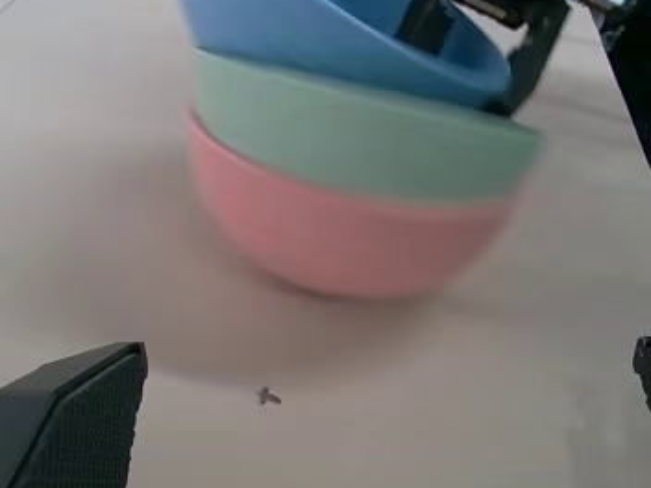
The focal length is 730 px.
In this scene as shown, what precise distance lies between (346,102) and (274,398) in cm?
10.6

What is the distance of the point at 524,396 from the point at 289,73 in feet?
0.490

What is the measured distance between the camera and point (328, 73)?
230 millimetres

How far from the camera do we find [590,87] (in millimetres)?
494

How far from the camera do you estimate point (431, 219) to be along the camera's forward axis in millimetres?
248

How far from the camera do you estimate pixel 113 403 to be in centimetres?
8.7

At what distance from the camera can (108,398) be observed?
8.6cm

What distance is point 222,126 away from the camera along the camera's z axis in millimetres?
249

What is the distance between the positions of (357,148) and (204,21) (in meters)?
0.066

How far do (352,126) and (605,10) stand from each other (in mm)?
137

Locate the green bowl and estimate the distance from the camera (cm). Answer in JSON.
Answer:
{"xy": [356, 146], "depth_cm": 23.0}

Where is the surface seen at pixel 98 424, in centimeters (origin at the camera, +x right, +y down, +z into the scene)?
(-2.6, 2.1, 8.2)

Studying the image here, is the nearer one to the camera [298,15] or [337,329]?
[298,15]

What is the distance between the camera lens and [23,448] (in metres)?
0.067

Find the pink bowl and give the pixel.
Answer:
(337, 233)

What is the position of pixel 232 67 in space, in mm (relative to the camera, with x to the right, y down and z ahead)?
(-30, -56, 234)

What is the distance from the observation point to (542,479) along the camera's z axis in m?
0.248
